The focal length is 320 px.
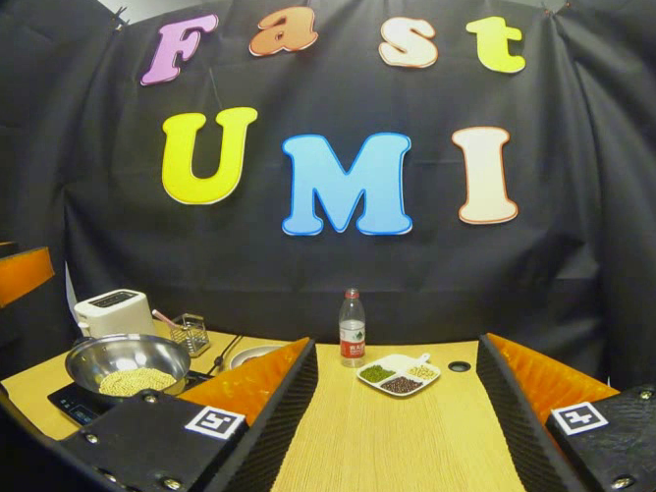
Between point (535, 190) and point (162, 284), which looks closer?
point (535, 190)

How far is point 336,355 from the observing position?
2.603 feet

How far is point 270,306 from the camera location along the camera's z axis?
0.895m

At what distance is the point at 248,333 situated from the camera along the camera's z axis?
0.917m

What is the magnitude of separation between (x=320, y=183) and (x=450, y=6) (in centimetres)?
83.1

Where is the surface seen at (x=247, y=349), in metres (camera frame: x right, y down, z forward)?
(-0.218, 0.305, 0.769)

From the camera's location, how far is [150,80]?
874 millimetres

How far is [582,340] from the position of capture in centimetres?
65.9

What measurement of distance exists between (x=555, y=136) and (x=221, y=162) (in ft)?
3.244

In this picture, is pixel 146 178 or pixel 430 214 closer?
pixel 430 214

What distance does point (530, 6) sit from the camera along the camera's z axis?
24.67 inches

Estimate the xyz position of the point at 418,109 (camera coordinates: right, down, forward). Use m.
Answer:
(0.239, -0.427, 0.765)

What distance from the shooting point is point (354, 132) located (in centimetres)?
80.4

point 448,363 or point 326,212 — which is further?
point 326,212

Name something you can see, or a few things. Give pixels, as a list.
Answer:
- white toaster (114,311)
- wooden table (391,462)
- water bottle (351,329)
- cooktop (75,405)
- wire holder (188,333)

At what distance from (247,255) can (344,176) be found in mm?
372

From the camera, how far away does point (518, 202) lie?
0.729 meters

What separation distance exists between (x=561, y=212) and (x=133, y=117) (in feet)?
4.772
